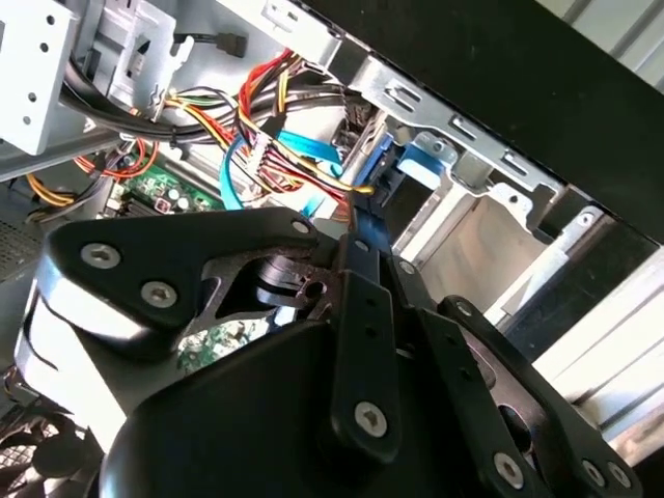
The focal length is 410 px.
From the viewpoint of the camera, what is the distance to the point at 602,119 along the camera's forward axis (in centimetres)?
12.7

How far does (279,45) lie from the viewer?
0.941 feet

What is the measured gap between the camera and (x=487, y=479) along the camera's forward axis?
0.063 m

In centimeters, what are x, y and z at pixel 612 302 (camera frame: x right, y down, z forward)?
(23.7, 4.7, 34.2)

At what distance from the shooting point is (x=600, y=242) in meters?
0.144

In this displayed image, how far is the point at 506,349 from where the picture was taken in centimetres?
11.4

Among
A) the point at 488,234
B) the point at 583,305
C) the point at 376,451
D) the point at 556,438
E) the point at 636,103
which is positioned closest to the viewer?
the point at 376,451

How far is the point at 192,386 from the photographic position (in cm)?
6.4

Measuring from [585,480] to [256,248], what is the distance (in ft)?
0.273

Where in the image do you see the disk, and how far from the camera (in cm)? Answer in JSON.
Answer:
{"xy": [399, 171], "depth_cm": 16.2}

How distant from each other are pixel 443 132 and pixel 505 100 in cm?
2.1

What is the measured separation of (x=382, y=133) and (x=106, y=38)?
238 mm

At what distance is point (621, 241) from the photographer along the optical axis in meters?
0.142

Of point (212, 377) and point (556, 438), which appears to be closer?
point (212, 377)

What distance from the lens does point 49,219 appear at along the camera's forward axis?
336mm

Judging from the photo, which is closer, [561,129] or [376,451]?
[376,451]

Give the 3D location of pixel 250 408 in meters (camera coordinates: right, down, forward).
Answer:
(-0.013, 0.026, 0.065)

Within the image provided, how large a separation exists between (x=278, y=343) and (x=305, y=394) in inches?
0.47
